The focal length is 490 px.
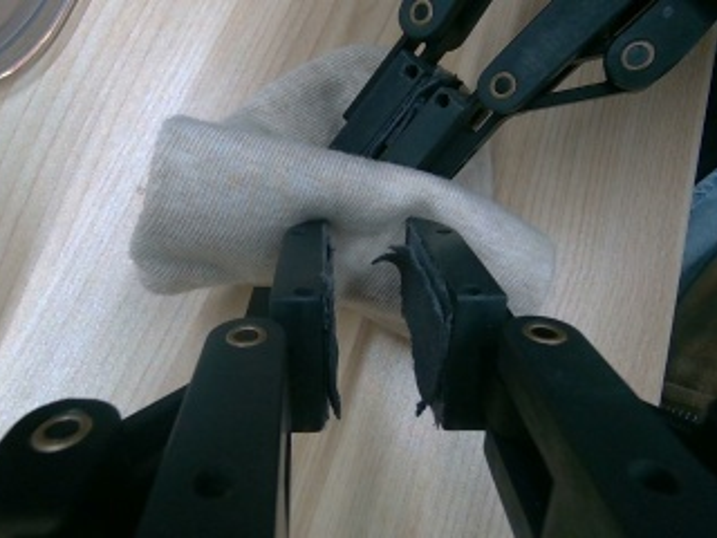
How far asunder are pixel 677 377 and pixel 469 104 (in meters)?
0.16

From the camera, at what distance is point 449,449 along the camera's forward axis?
131mm

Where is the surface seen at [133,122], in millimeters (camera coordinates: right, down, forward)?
(-68, -45, 144)

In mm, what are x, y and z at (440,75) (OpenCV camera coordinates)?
(17, -40, 101)

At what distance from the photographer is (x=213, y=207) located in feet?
0.29

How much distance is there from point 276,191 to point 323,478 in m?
0.08

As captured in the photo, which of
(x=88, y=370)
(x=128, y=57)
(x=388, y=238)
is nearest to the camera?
(x=388, y=238)

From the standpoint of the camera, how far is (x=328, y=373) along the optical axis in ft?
0.26

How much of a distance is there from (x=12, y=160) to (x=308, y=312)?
0.392ft

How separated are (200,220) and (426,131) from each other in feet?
0.16

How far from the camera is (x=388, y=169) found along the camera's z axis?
0.288 feet

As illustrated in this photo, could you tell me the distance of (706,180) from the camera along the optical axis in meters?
0.24

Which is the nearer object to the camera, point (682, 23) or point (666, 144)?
point (682, 23)

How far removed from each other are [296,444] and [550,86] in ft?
0.34

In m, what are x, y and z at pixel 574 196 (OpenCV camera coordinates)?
(0.066, -0.022, 0.153)

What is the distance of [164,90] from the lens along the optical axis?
14.7 centimetres

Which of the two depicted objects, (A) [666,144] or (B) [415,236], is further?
(A) [666,144]

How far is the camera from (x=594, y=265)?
0.15 m

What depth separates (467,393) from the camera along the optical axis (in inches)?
3.18

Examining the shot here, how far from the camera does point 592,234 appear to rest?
150mm

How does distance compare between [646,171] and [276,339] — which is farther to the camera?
[646,171]

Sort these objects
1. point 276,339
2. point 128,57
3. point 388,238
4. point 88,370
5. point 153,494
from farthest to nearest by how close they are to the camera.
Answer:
point 128,57, point 88,370, point 388,238, point 276,339, point 153,494

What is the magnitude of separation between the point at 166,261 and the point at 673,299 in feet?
0.47
